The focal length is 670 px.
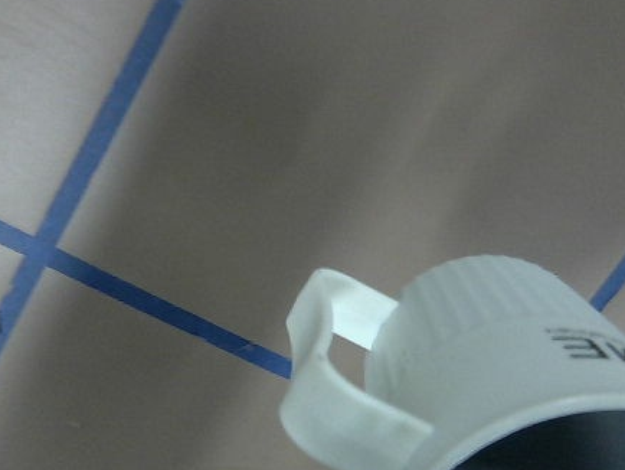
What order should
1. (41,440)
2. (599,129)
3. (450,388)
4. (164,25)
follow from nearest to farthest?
(450,388) < (164,25) < (599,129) < (41,440)

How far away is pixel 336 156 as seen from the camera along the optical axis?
0.938ft

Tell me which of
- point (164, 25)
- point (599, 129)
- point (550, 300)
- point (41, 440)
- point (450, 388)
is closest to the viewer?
point (450, 388)

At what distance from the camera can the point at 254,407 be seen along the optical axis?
318 mm

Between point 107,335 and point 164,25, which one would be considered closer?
point 164,25

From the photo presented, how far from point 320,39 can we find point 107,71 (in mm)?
85

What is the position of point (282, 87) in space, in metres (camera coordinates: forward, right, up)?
(0.276, -0.012, 0.060)

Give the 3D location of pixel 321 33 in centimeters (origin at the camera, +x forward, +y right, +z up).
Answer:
(27.1, 0.4, 8.0)

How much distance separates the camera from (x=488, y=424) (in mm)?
128

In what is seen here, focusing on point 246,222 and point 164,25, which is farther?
point 246,222

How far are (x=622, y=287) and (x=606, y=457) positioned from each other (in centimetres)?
14.9

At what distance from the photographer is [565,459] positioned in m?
0.199

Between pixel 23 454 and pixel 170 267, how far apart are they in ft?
0.393

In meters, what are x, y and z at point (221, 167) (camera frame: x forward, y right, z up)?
(0.284, -0.038, 0.028)

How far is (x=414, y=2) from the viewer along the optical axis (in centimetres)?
27.0

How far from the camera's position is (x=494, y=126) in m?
0.287

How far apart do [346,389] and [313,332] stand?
0.118 ft

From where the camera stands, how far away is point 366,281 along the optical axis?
0.996 ft

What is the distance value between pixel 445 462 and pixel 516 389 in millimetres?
21

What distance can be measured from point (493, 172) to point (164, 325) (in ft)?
0.529

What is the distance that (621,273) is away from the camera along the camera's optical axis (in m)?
0.312

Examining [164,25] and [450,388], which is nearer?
[450,388]

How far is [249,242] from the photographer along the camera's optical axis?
294 millimetres
